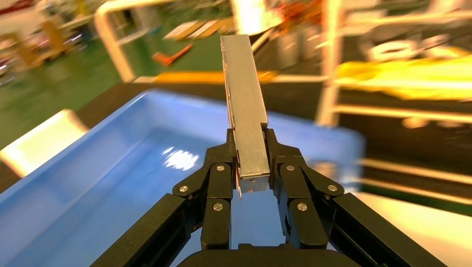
How far into the scene is the strip, counting from the camera? Give it in centimetres. Answer in JSON.
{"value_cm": 17.2}
Check whether the width of the strip is under 4 centimeters. Answer in JSON.
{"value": true}
